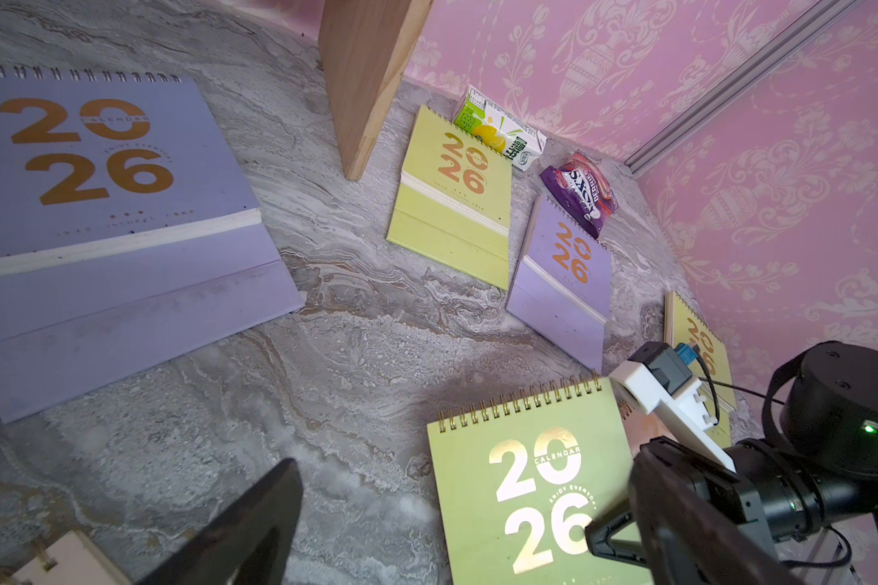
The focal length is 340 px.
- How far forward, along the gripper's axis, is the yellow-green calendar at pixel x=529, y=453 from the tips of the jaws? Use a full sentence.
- Moving straight along its axis, the tool tip reaches the level of the yellow-green calendar at pixel x=529, y=453 after 4.3in.
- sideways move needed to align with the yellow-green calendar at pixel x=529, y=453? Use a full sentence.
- The left/right displacement of the yellow-green calendar at pixel x=529, y=453 relative to the tool tip is 1.8in right.
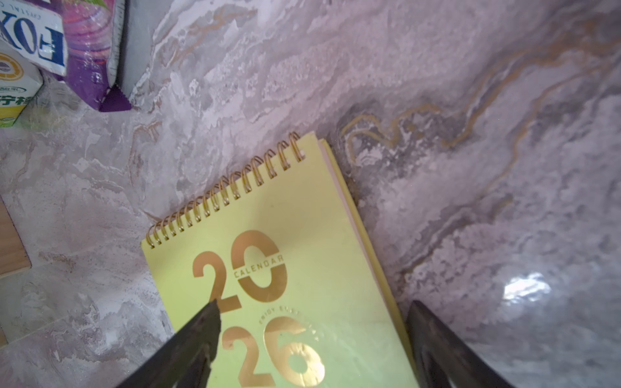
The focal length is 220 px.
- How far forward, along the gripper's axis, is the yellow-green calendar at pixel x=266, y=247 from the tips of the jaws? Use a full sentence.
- Moving straight along its axis, the tool tip reaches the level of the yellow-green calendar at pixel x=266, y=247 after 1.0in.
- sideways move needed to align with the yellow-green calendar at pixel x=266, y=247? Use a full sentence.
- The left/right displacement of the yellow-green calendar at pixel x=266, y=247 relative to the tool tip is 0.9in left.
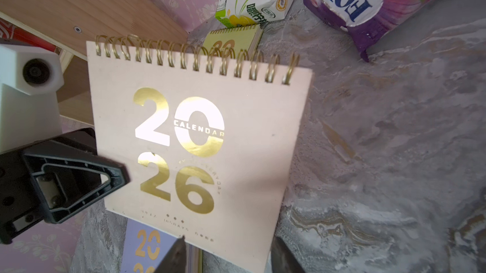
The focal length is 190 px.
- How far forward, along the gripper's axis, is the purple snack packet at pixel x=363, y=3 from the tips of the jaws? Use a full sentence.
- Moving straight along its axis, the tool tip reaches the level of the purple snack packet at pixel x=363, y=3 after 6.9in.
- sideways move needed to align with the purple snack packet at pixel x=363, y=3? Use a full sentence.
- The left/right displacement of the purple snack packet at pixel x=363, y=3 relative to the tool tip is 5.6in right.
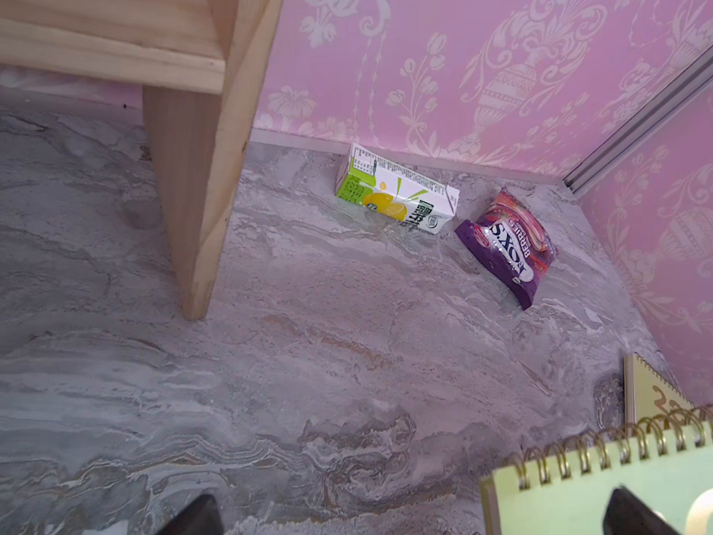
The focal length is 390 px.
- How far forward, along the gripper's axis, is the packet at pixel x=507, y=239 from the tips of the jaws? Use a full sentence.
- Moving straight along its axis, the tool tip reaches the level of the packet at pixel x=507, y=239 after 16.3in.
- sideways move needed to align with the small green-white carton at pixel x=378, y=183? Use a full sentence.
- The left/right displacement of the small green-white carton at pixel x=378, y=183 relative to the tool tip is 1.5in left.
